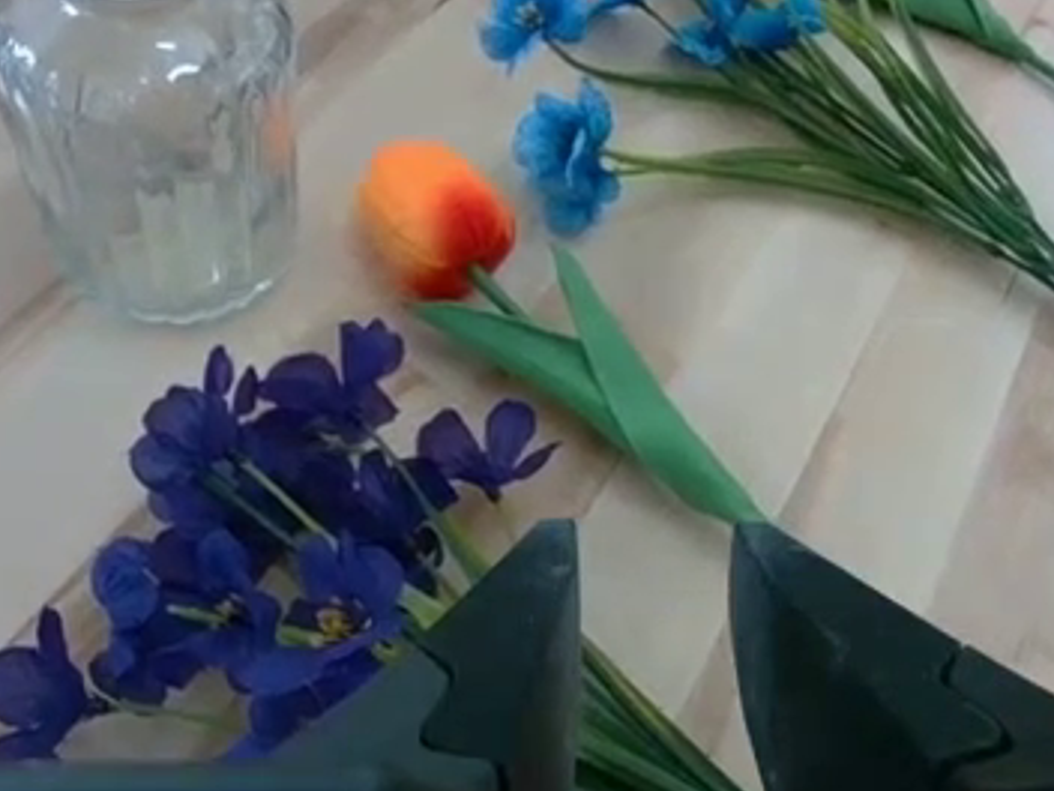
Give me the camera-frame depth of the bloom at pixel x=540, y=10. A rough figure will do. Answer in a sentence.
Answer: It's about 279 millimetres away.
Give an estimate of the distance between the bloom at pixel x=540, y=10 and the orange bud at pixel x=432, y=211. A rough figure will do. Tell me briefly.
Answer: About 77 millimetres.
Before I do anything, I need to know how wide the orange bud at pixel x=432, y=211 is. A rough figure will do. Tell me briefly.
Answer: Close to 38 millimetres.
